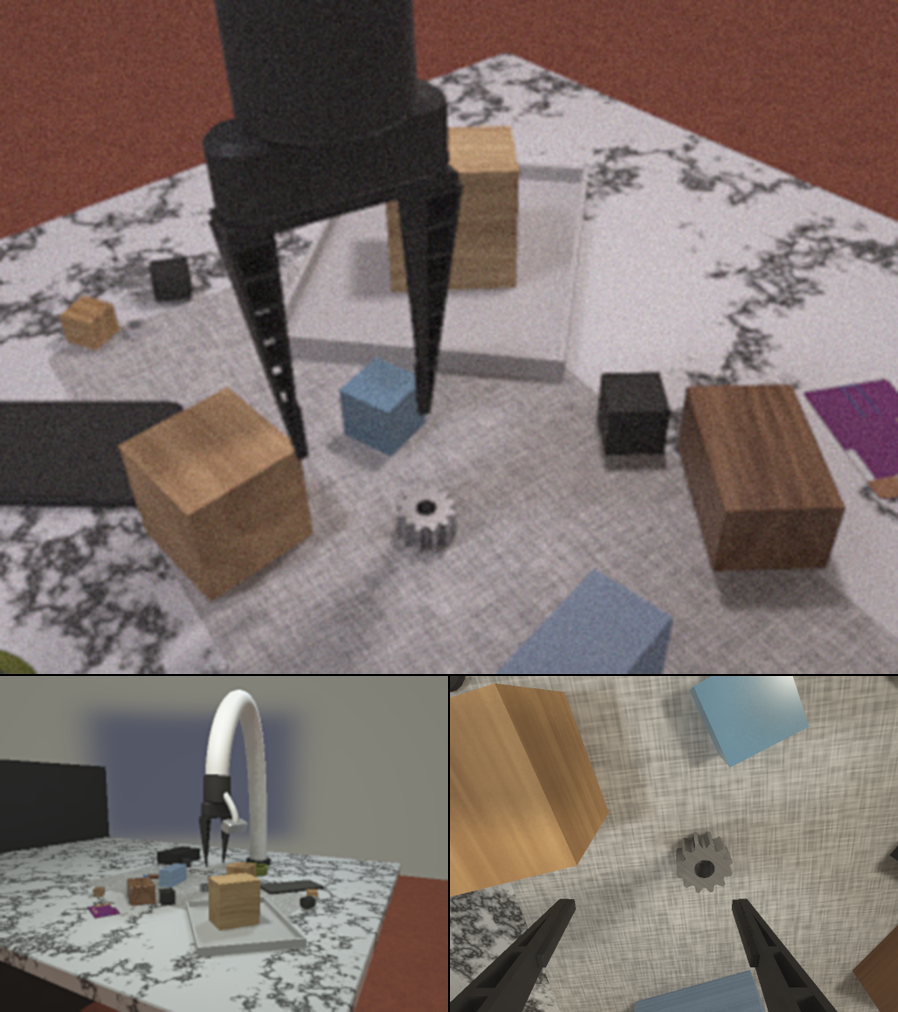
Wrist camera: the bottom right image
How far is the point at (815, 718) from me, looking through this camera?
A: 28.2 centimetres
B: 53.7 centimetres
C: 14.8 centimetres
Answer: C
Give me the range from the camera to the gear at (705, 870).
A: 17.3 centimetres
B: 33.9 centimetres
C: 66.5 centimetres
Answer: A
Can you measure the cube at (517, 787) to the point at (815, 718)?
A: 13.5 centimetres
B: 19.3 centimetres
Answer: A
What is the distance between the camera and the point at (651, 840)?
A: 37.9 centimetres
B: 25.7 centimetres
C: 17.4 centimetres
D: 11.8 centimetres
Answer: C
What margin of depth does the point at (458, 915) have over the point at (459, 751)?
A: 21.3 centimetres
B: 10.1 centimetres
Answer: B
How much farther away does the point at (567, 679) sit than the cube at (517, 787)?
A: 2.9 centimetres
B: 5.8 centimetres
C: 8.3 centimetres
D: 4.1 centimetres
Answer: D
